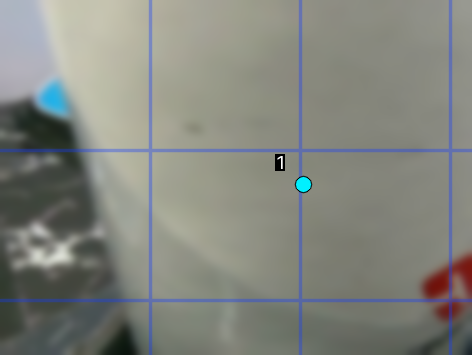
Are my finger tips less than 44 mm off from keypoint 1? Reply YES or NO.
NO
